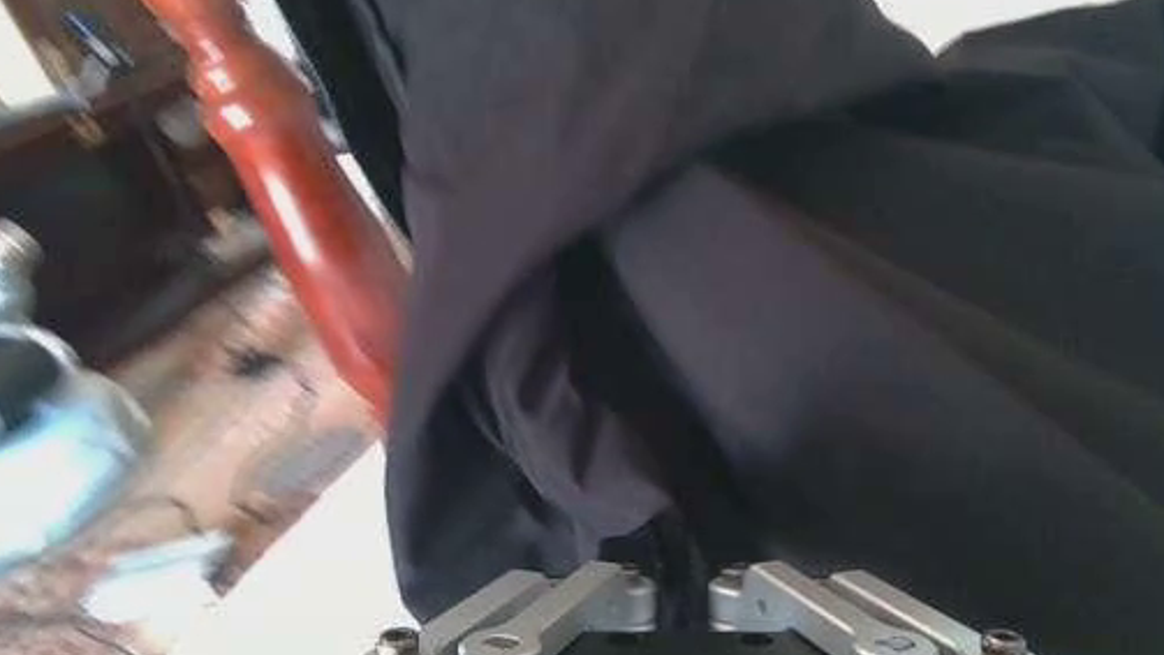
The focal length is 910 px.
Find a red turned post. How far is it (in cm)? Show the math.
Position in the image: (244, 107)
Edge pixels: (199, 106), (282, 60)
Apparent size = √((282 - 199)² + (106 - 60)²) = 95 px
Real size ≈ 7.2 cm
Depth = focal length × real size / apparent size = 910 × 7.2 / 95 = 69.0 cm
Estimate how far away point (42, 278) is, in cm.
283.1
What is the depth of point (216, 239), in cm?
348.8
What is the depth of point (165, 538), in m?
1.88
